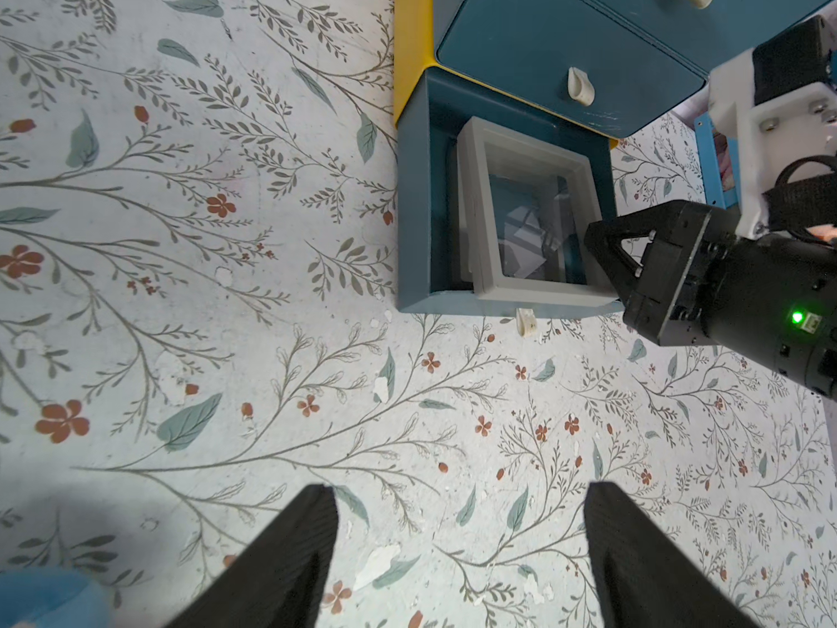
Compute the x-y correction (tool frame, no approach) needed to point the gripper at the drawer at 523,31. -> 32 millimeters right, 116 millimeters up
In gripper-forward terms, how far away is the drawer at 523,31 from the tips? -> about 194 millimeters
